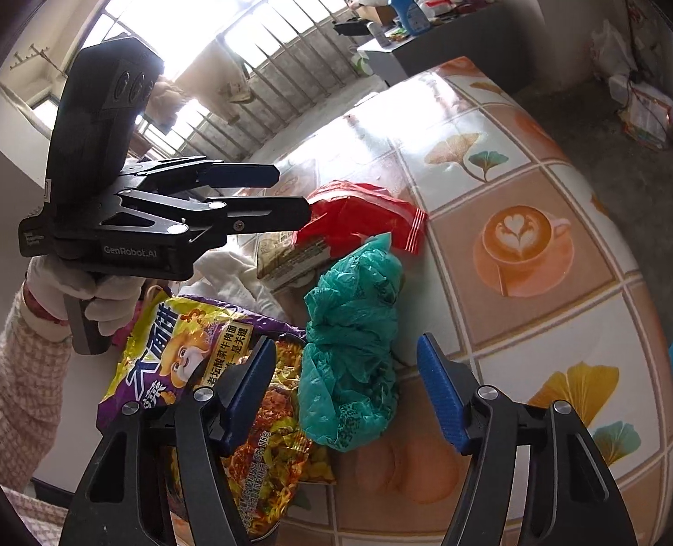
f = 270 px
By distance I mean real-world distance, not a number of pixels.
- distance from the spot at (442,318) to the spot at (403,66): 0.866 metres
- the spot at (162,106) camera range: 1.202 metres
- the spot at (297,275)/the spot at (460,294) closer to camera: The spot at (460,294)
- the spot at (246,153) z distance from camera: 2.213 metres
